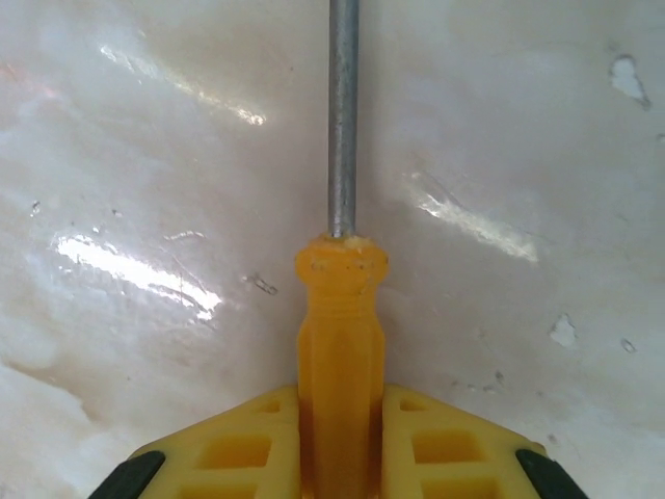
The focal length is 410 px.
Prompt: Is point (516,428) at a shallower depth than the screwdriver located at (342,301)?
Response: No

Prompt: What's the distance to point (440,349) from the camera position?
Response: 0.093 meters, roughly.

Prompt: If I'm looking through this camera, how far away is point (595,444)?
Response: Looks like 0.099 meters.

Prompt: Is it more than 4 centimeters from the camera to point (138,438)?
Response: Yes

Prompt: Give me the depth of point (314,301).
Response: It's 0.075 meters away.

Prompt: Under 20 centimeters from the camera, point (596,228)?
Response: Yes

